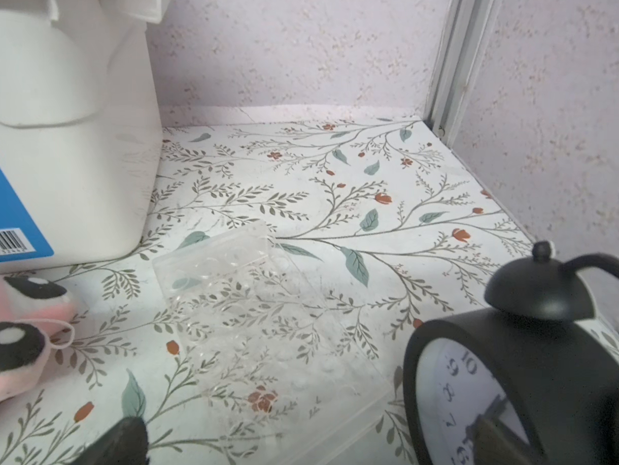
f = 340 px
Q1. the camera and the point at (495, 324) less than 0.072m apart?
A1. no

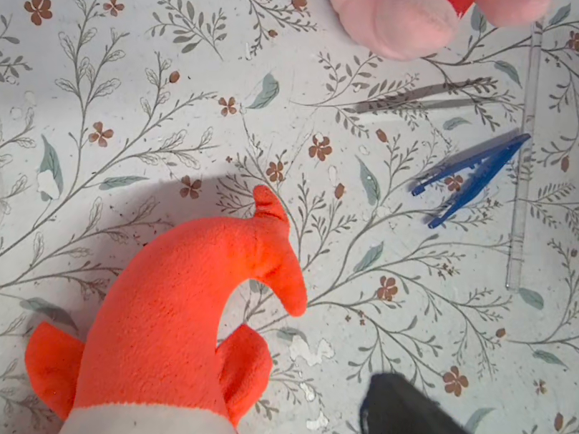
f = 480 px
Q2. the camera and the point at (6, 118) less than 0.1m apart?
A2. no

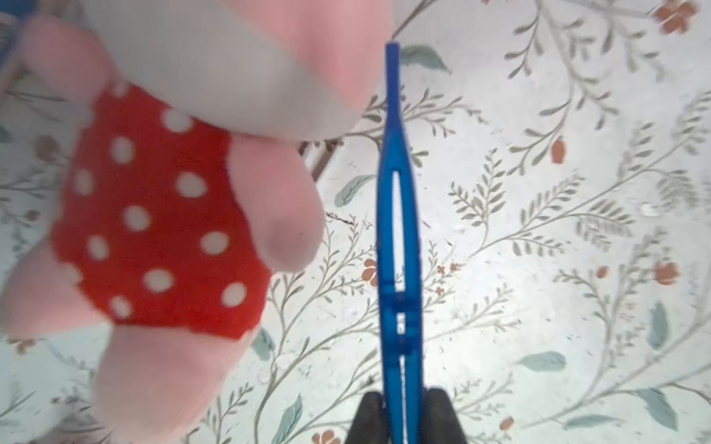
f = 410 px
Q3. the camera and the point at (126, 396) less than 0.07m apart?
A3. no

